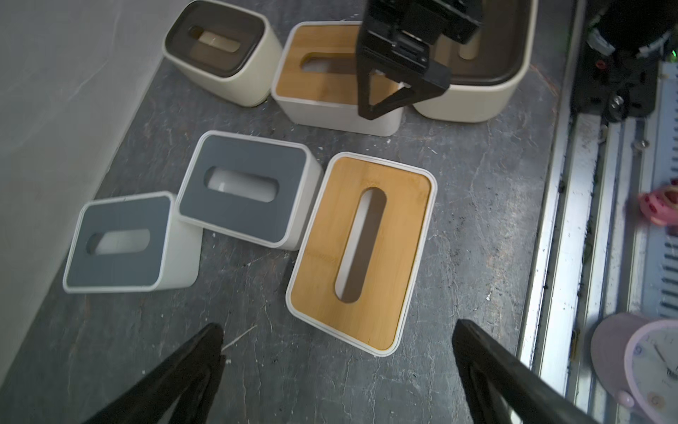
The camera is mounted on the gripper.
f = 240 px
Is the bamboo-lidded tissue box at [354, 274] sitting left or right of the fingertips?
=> right
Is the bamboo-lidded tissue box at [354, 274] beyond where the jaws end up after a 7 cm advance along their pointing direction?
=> yes
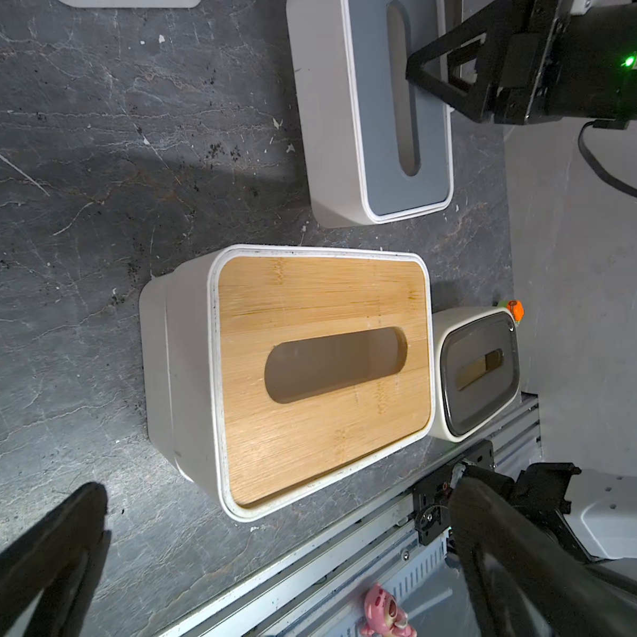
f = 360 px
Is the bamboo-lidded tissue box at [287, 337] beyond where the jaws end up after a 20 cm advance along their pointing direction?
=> no
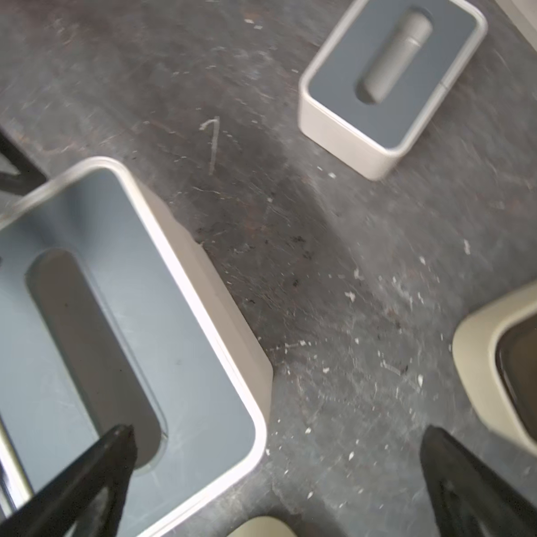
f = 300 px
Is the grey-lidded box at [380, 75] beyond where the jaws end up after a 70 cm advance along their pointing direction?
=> no
